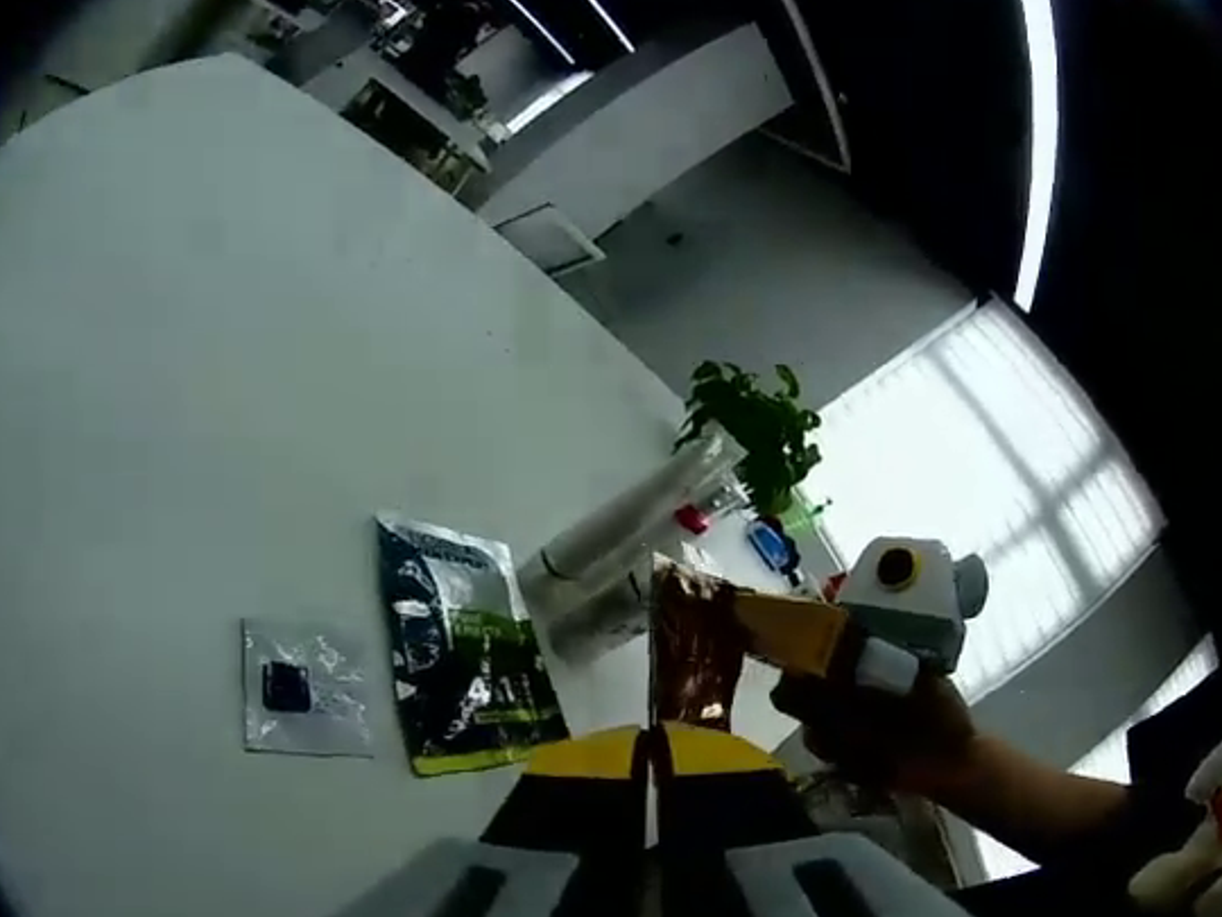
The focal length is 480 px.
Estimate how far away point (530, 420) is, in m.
0.543
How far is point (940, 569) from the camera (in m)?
0.221
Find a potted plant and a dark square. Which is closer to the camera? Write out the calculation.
Potted plant: at (770, 424), depth ≈ 100.8 cm
Dark square: at (288, 680), depth ≈ 16.0 cm
Compare the depths: 16.0 < 100.8
Closer to the camera: dark square
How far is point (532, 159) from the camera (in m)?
2.156
